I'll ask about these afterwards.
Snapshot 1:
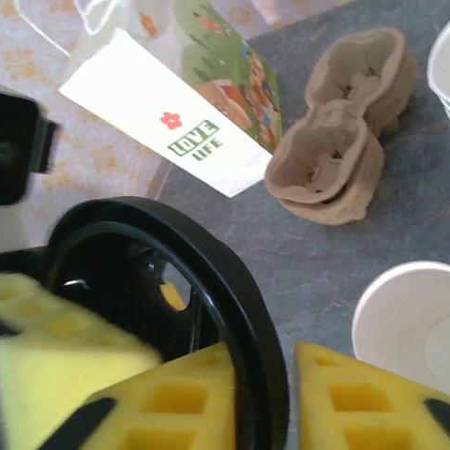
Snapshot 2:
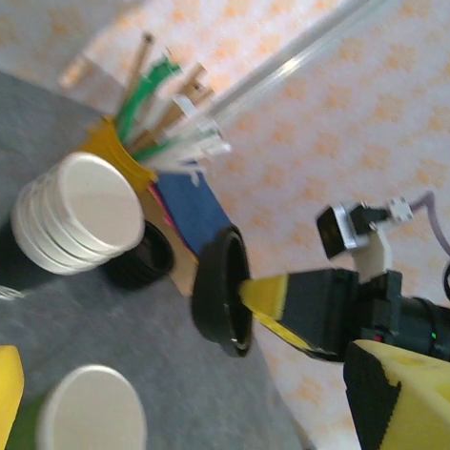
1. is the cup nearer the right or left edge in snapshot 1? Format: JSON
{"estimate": "right"}
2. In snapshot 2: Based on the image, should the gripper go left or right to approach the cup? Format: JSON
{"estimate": "left"}
